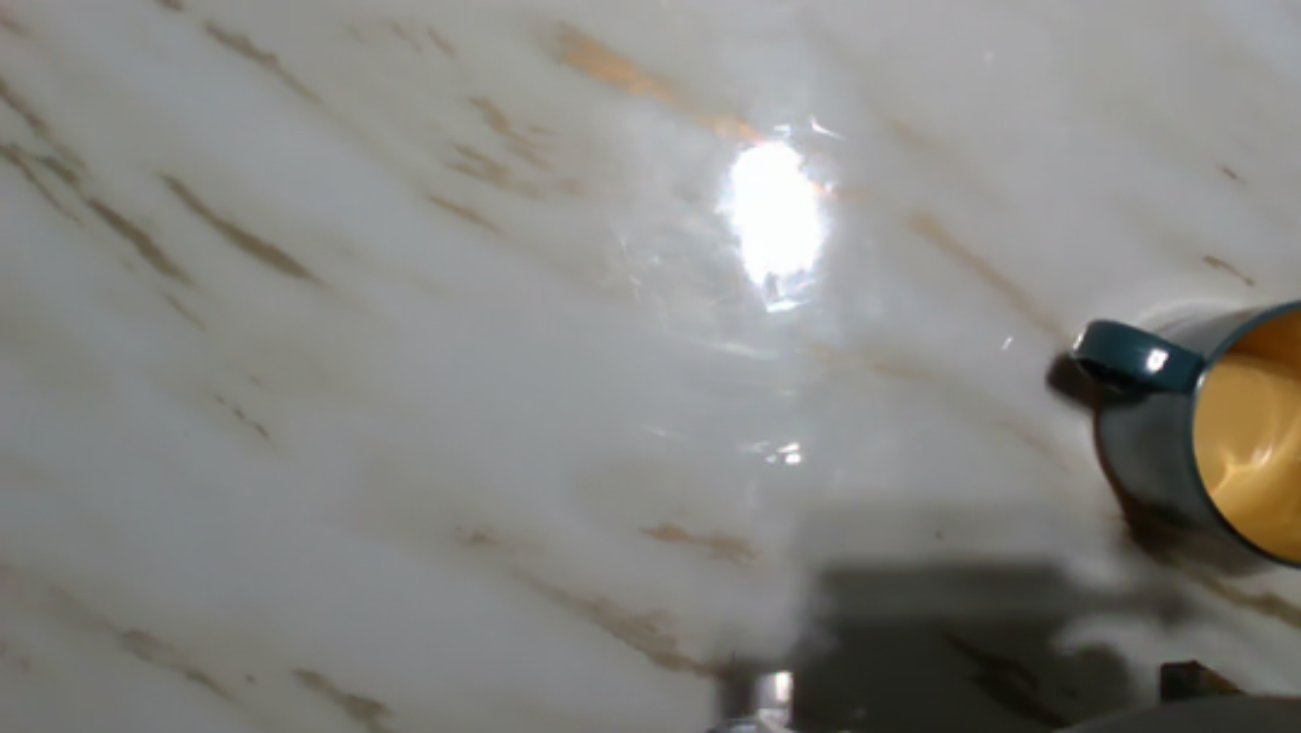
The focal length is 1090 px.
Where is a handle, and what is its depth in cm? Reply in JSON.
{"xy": [1130, 359], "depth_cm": 34.0}
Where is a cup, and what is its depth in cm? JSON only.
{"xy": [1282, 419], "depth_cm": 42.0}
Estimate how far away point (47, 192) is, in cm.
41.8
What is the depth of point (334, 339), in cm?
42.2
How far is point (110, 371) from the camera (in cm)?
42.2
